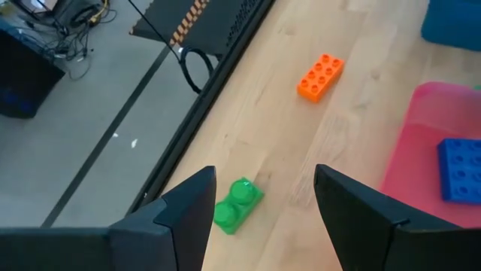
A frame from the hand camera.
- How far off is the green block at <237, 203> from the hand's fingertips? Answer in centimetres.
- 17.8 cm
